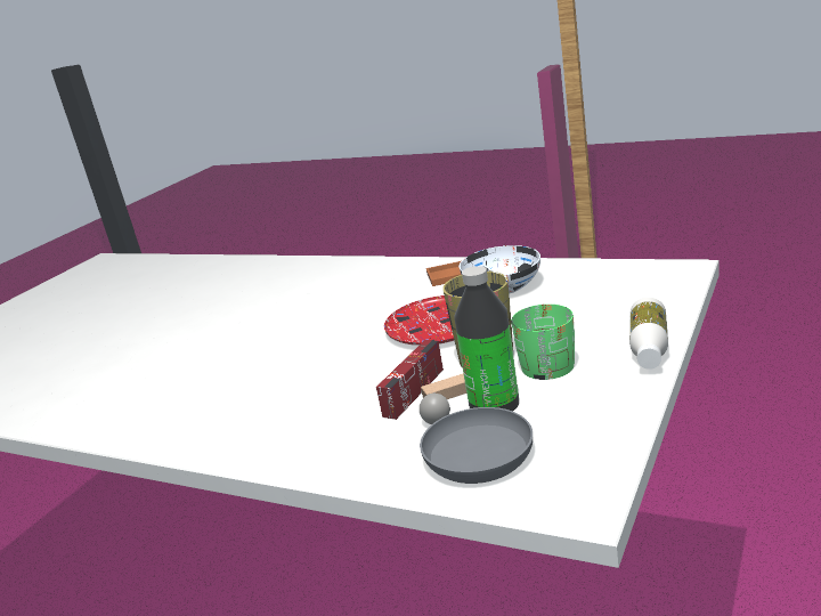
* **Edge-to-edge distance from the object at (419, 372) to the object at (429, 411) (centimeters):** 3.6 cm
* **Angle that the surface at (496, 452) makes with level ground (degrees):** 0°
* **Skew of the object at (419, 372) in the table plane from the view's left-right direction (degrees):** 60°
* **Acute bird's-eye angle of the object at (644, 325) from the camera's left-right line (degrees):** 76°
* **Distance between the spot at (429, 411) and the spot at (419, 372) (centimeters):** 10.0 cm
